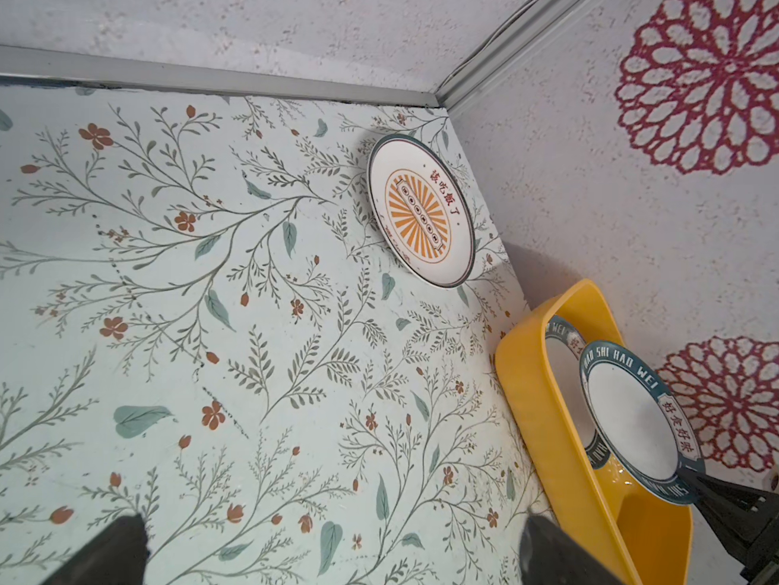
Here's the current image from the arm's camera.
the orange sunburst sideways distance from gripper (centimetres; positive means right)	+10.9
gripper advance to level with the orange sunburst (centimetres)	40.4
